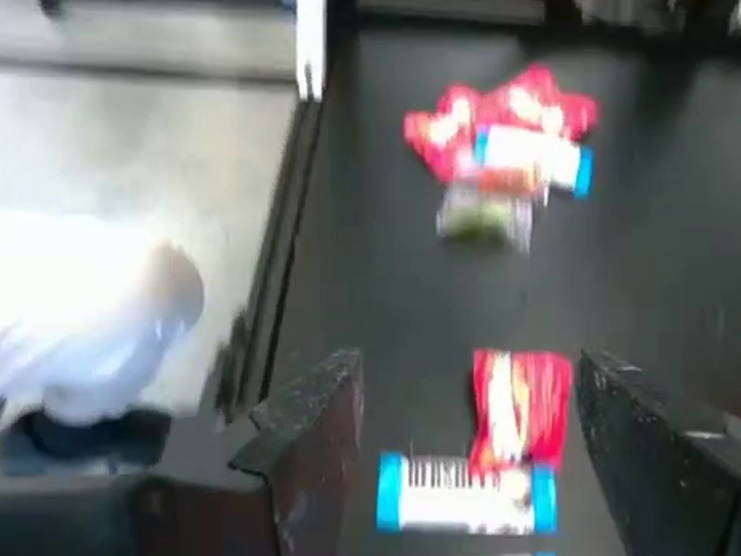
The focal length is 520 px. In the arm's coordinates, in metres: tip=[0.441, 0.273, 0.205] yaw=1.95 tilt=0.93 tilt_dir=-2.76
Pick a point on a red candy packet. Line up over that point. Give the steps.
Red candy packet: pixel (520, 378)
Where the gripper would land: (446, 524)
Gap right in the picture ~ 0.043 m
Gap up in the picture ~ 0.076 m
Picture right, in the arm's axes = (cos(yaw), sin(yaw)) = (cos(1.95), sin(1.95)) = (-0.370, 0.929)
Picture up, in the arm's axes = (-sin(yaw), cos(yaw)) = (-0.929, -0.370)
Move = gap right * picture right + gap up * picture up = 0.043 * (-0.370, 0.929) + 0.076 * (-0.929, -0.370) = (-0.087, 0.012) m
New position = tip + move = (0.441, 0.273) + (-0.087, 0.012) = (0.354, 0.285) m
Length of the move = sqrt((-0.087)**2 + 0.012**2) = 0.088 m
Lined up to begin with (within 0.02 m)? 0.088 >= 0.02, so no
